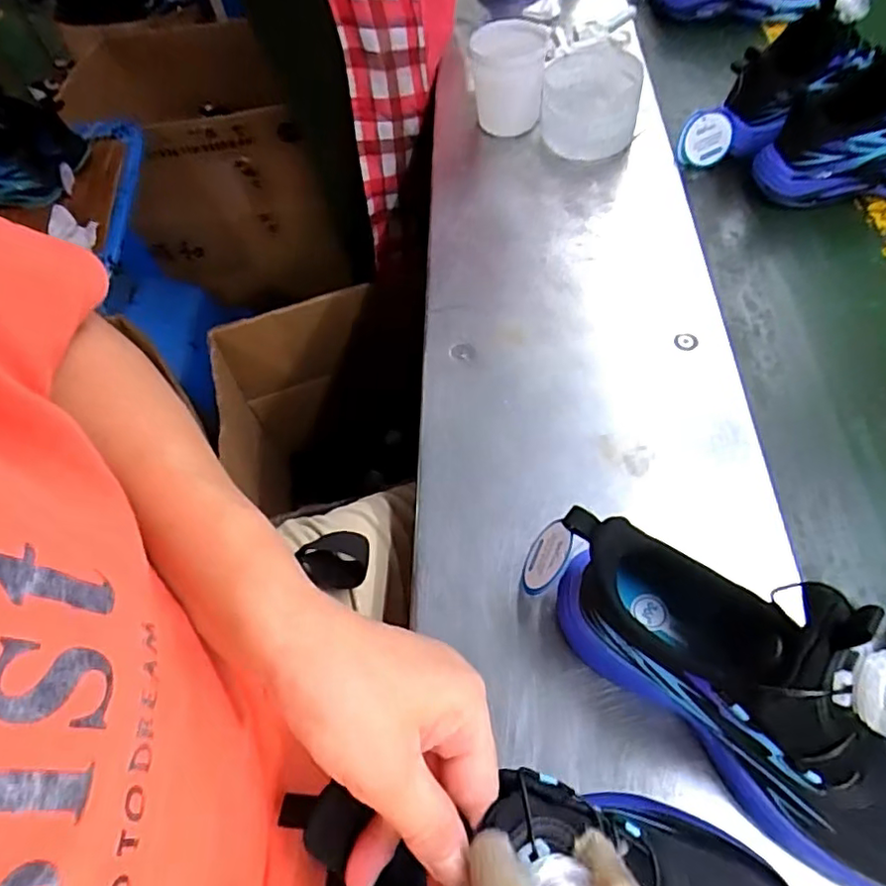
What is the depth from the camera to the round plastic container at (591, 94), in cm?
60.3
